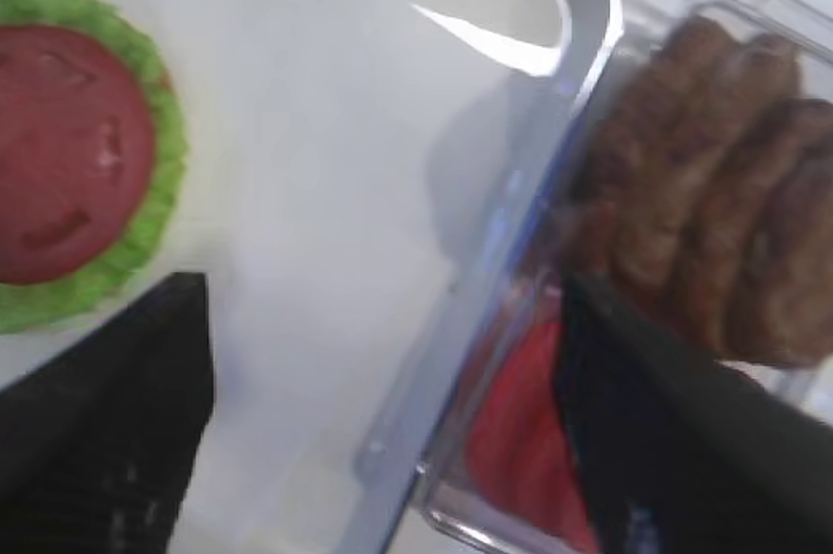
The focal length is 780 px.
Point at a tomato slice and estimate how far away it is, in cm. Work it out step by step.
Pixel: (23, 159)
Endpoints: (23, 26), (23, 284)
Apparent size = 284 - 26 = 258 px
Real size ≈ 8.1 cm
Depth = focal length * real size / apparent size = 780 * 8.1 / 258 = 24.5 cm
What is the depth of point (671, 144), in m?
0.214
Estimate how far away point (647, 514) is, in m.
0.086
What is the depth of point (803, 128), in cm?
22.2
